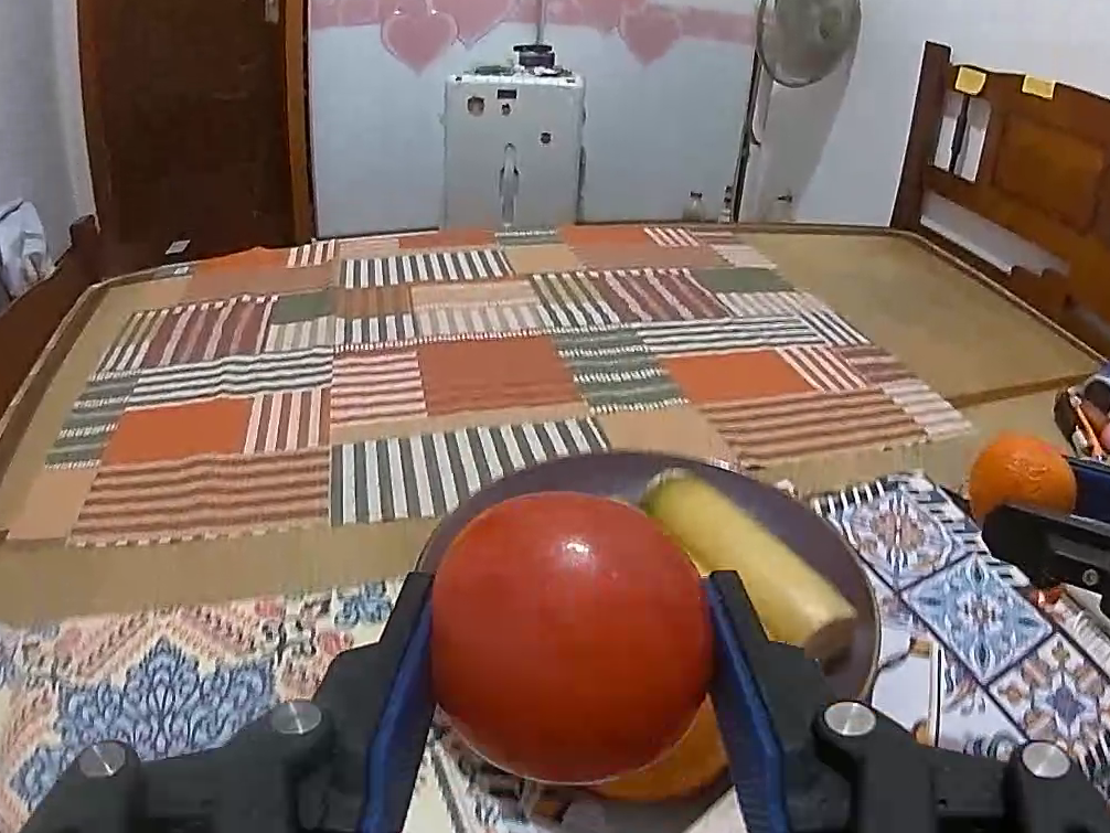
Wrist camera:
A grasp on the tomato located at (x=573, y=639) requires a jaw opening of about 4.4 centimeters.
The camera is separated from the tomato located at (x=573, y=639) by 9.4 centimeters.
